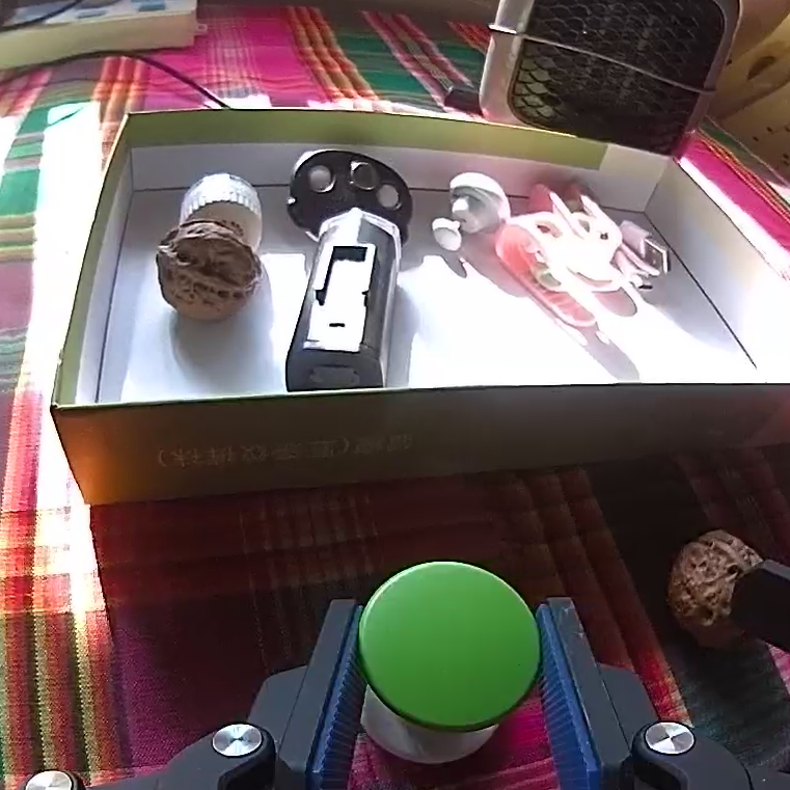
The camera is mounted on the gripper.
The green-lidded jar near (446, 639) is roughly 0.030 m across.
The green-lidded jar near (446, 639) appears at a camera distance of 0.104 m.
